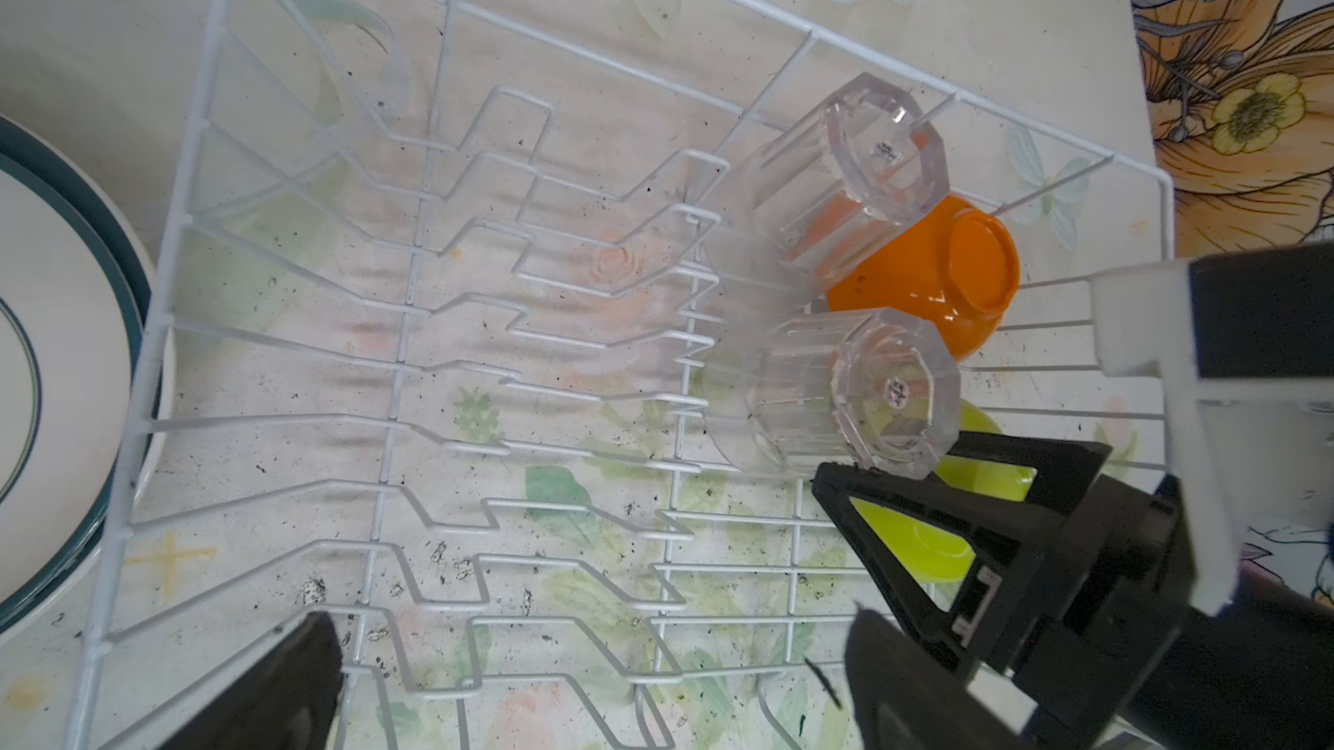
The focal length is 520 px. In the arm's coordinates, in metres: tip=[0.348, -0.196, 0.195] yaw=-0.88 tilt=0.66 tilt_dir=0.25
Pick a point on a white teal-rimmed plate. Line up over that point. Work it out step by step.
White teal-rimmed plate: at (13, 267)
Where the gripper would land: (479, 502)
Error right in the image ≈ -0.175 m
Error up in the image ≈ 0.090 m
Image right, in the arm's axes = (cos(yaw), sin(yaw)) = (cos(-0.88), sin(-0.88)) = (0.637, -0.771)
Image up, in the arm's axes = (-sin(yaw), cos(yaw)) = (0.771, 0.637)
Move = error right × image right + error up × image up = -0.175 × (0.637, -0.771) + 0.090 × (0.771, 0.637) = (-0.042, 0.192) m
Goal = tip + move = (0.348, -0.196) + (-0.042, 0.192) = (0.306, -0.004) m
Length of the move = √((-0.042)² + 0.192²) = 0.197 m
Lined up before the move (within 0.02 m)? 0.197 ≥ 0.02, so no
